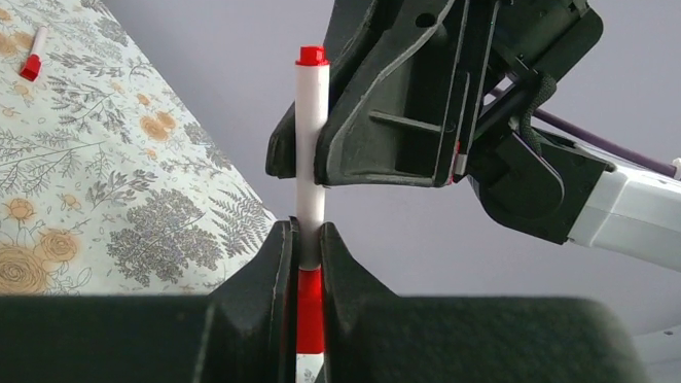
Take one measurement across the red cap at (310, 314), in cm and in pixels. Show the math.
True size: about 2.9 cm
Endpoints: (310, 271), (310, 353)
Size in pixels = 353 - 271 = 82 px
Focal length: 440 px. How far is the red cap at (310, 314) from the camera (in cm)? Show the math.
Distance from the camera = focal length * true size / size in pixels = 440 * 2.9 / 82 = 15.6 cm
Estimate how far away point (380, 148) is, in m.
0.167
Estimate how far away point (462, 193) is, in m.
0.650
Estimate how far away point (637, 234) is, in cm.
27.2
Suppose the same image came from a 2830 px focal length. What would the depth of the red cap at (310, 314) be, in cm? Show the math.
Distance from the camera = focal length * true size / size in pixels = 2830 * 2.9 / 82 = 100.1 cm
